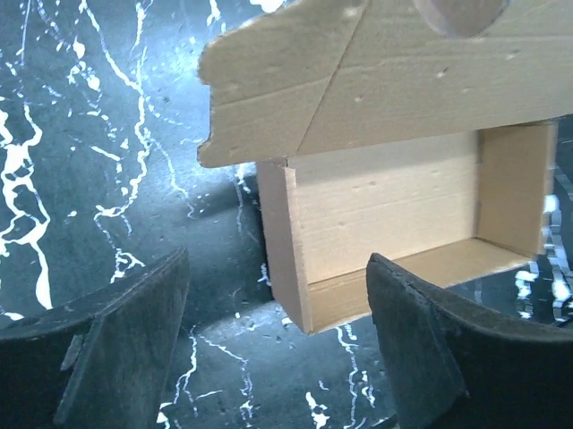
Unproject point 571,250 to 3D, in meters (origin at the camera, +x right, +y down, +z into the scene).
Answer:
(0.263, 0.031, 0.313)

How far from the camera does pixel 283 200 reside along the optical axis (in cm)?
17.6

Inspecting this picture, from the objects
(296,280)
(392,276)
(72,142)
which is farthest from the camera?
(72,142)

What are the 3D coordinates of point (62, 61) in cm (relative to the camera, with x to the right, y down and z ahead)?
(-13.3, -9.5, 21.2)

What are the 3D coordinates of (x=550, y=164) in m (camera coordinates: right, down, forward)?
(0.174, -0.034, 0.224)

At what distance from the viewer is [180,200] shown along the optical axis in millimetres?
225

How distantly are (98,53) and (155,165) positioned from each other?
78mm

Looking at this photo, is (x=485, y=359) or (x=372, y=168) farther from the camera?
(x=372, y=168)

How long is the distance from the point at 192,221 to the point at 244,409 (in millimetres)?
129

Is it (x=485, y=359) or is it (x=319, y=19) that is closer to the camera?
(x=485, y=359)

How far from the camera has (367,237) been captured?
0.797 ft

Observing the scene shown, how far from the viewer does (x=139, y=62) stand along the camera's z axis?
223 mm

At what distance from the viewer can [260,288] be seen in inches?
9.30

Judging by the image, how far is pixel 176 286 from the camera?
5.24 inches

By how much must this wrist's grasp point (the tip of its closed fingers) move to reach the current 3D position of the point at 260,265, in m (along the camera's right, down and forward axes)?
(-0.012, 0.014, 0.088)

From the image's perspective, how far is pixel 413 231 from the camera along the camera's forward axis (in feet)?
0.838

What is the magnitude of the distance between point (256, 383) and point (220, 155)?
0.168m

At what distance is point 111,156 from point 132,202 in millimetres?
31

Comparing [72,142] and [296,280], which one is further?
[72,142]

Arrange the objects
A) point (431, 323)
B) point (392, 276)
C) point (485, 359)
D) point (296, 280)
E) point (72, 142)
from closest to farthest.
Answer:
point (485, 359), point (431, 323), point (392, 276), point (296, 280), point (72, 142)

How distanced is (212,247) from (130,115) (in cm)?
9.8

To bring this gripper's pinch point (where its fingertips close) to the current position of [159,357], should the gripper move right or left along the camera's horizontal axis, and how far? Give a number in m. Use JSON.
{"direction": "left", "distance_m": 0.038}

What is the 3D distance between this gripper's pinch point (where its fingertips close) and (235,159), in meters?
0.046

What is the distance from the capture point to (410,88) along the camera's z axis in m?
0.131

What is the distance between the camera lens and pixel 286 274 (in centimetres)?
19.5

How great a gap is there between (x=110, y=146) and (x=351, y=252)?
0.558 feet

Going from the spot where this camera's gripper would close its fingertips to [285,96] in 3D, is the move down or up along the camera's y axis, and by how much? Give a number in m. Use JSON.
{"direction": "up", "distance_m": 0.057}
